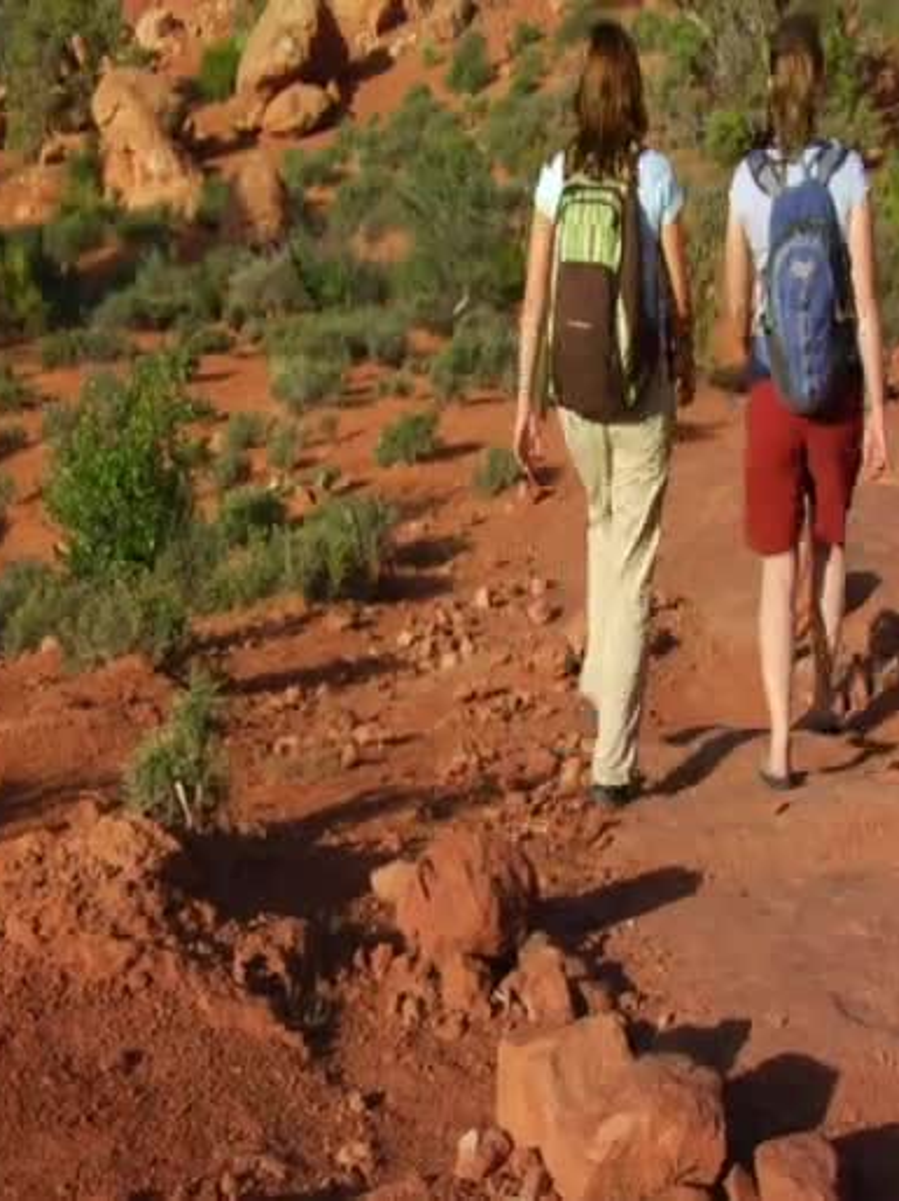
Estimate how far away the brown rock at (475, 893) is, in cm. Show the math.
Opposite edges: (396, 899), (537, 898)
Real span: about 30.9 cm
Span in pixels = sqrt((537 - 396)^2 + (899 - 898)^2) = 141 px
Focal length: about 1890 px
Distance from the camera = focal length * real span / span in pixels = 1890 * 30.9 / 141 = 414.2 cm
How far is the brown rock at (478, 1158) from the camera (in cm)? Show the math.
Opposite edges: (455, 1151), (510, 1151)
Real span: about 10.4 cm
Span in pixels = 510 - 455 = 55 px
Distance from the camera = focal length * real span / span in pixels = 1890 * 10.4 / 55 = 357.4 cm
